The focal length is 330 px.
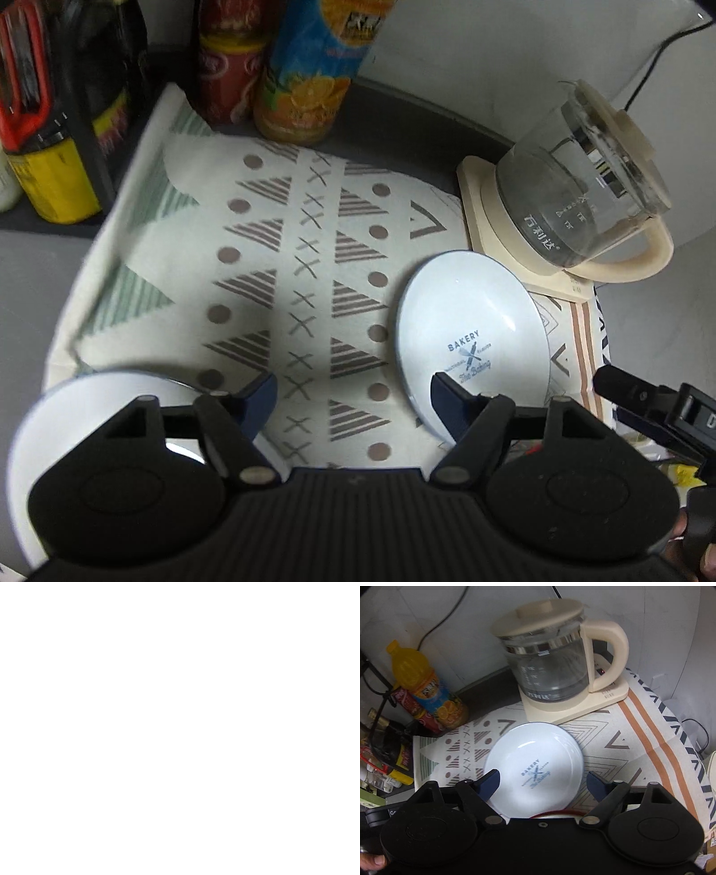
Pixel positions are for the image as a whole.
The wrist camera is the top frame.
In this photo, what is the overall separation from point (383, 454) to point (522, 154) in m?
0.302

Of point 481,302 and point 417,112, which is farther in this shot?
point 417,112

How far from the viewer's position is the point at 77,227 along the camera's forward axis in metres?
0.181

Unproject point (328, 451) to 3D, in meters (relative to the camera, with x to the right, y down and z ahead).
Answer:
(-0.019, 0.108, 0.218)

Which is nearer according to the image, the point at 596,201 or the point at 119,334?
the point at 119,334

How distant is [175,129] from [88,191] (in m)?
0.087

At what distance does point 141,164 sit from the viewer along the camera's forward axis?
18.5 cm

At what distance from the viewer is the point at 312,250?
268 millimetres

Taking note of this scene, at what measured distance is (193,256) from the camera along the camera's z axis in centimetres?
23.0

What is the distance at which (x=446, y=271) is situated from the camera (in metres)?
0.280

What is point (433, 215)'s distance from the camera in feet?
1.062

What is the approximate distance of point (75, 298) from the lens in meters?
0.165

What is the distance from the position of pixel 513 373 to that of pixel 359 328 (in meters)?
0.166

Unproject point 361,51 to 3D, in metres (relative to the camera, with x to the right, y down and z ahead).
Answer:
(0.005, -0.194, 0.210)

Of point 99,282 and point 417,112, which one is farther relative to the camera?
point 417,112

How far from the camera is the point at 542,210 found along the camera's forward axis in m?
0.268

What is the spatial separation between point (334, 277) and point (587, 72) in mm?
388

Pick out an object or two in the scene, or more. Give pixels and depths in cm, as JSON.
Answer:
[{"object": "patterned cloth", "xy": [287, 251], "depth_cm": 25.8}]
